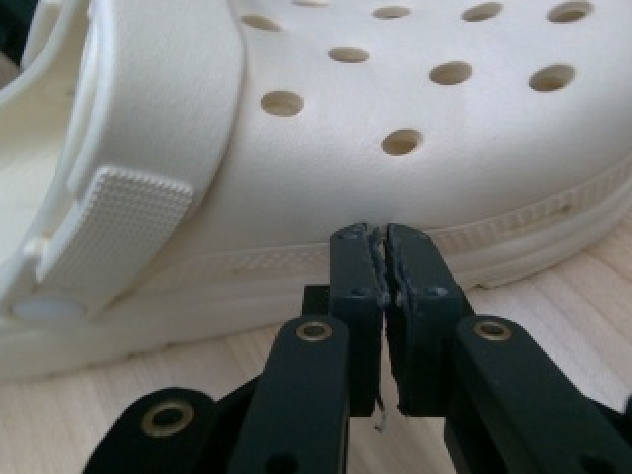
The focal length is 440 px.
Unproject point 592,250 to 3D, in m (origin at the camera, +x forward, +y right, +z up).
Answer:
(0.133, 0.087, -0.004)

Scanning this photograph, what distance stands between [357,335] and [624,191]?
0.329 ft

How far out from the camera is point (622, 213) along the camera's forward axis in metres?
0.134

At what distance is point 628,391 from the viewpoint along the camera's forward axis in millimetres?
119

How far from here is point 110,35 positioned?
80 mm

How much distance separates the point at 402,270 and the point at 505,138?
40 millimetres

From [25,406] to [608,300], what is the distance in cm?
20.2

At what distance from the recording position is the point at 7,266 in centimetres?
10.3

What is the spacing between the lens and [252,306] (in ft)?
0.456

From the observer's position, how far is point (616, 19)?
10.7 centimetres

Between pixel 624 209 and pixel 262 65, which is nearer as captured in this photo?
pixel 262 65

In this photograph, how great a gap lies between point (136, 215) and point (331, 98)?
0.048 metres

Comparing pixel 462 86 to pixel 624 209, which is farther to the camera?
pixel 624 209

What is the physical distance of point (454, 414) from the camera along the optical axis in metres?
0.074

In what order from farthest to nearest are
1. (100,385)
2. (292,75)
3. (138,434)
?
(100,385) > (292,75) > (138,434)

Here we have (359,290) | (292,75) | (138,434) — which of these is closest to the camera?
(138,434)

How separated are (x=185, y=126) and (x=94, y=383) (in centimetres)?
11.7

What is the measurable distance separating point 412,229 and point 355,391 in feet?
0.136

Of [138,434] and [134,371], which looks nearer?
[138,434]

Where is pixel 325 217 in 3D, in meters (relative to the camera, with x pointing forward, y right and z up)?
(0.102, 0.002, 0.004)

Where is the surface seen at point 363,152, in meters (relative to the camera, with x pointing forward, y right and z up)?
(0.096, 0.011, 0.018)

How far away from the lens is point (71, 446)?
15.2 centimetres

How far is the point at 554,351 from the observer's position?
12.8cm
